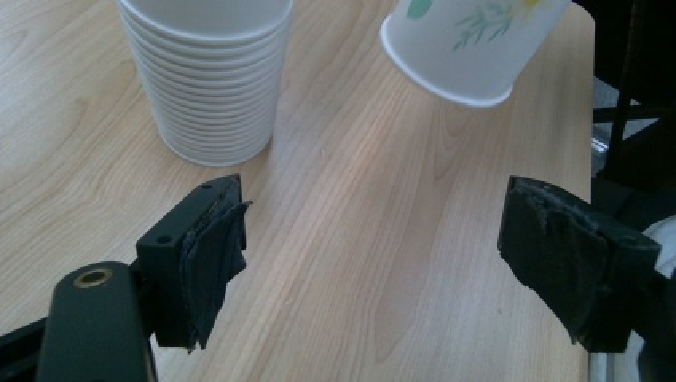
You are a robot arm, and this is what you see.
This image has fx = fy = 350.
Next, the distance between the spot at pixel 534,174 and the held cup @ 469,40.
Approx. 18.5cm
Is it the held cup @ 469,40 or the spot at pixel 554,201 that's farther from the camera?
The held cup @ 469,40
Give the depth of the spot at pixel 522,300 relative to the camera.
Approx. 22.3cm
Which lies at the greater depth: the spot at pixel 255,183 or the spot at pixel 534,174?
The spot at pixel 534,174
